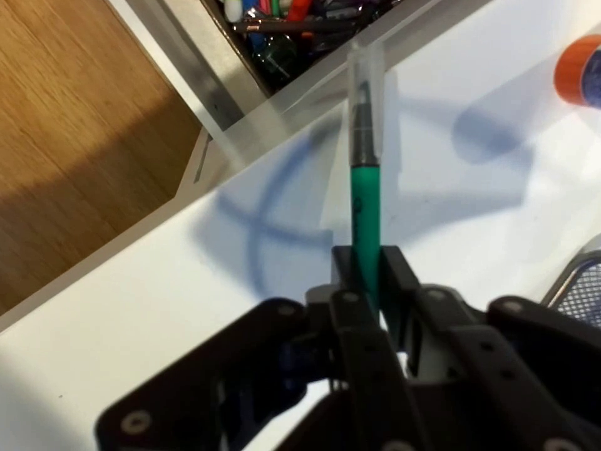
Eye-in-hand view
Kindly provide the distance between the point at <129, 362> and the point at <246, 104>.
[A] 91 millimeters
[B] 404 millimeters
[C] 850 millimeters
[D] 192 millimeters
B
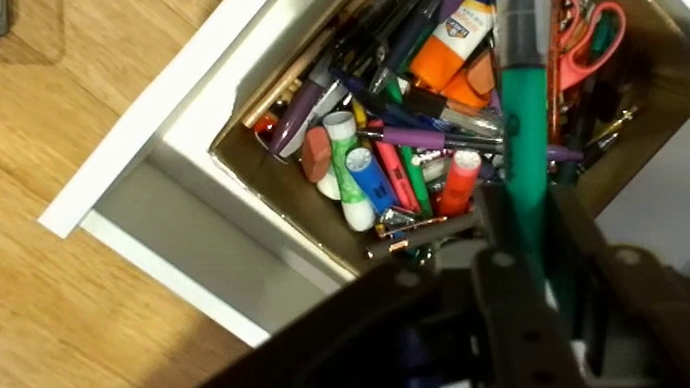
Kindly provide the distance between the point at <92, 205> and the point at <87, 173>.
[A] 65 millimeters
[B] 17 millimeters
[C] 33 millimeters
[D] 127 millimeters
B
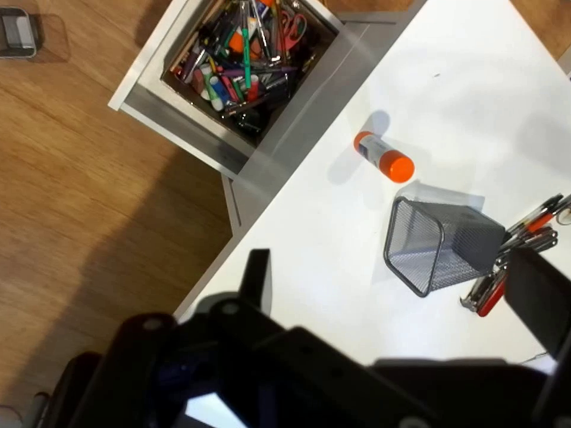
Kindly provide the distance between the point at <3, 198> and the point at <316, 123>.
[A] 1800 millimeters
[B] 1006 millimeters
B
